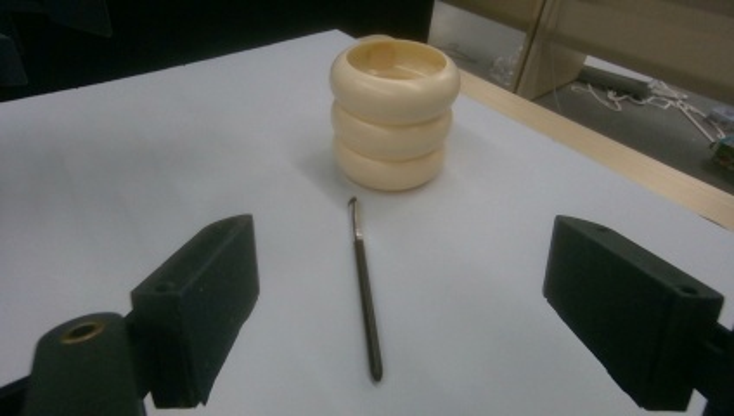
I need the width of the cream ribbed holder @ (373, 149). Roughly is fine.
Approx. 96 millimetres
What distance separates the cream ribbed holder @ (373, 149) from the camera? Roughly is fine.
Approx. 297 millimetres
